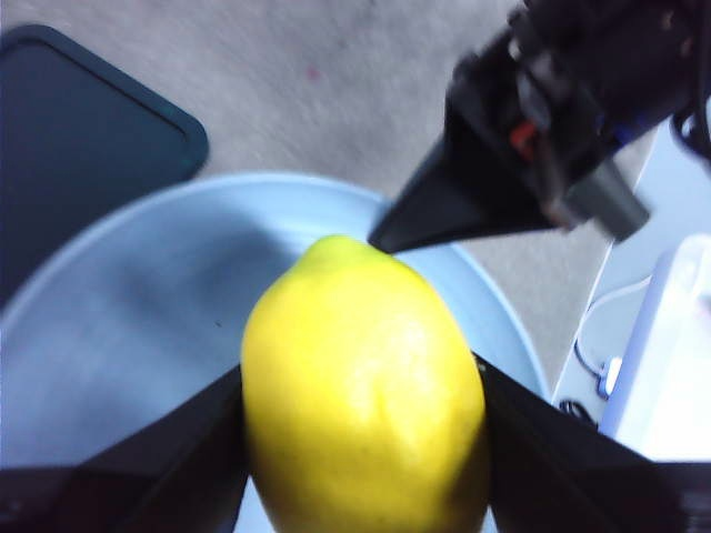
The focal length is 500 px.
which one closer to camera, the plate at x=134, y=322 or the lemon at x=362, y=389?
The lemon.

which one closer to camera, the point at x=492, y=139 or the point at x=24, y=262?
The point at x=492, y=139.

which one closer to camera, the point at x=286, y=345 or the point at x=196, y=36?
The point at x=286, y=345.

